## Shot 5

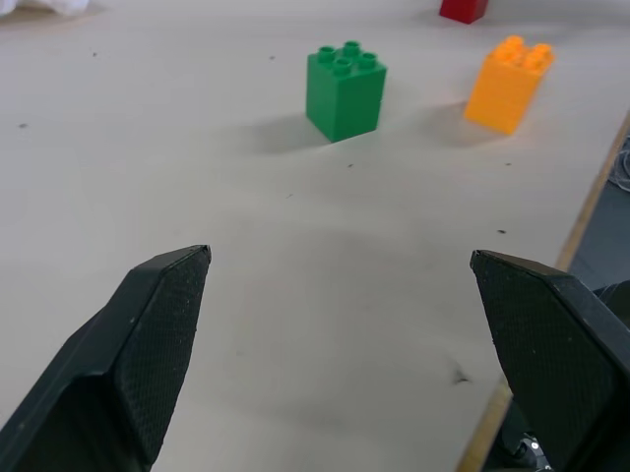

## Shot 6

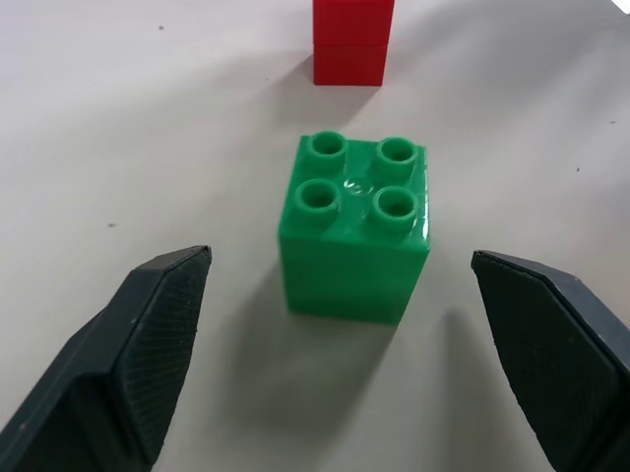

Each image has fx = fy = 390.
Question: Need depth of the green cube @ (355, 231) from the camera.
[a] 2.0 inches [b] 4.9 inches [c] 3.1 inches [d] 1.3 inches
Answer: [c]

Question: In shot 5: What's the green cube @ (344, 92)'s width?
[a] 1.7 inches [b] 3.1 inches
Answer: [a]

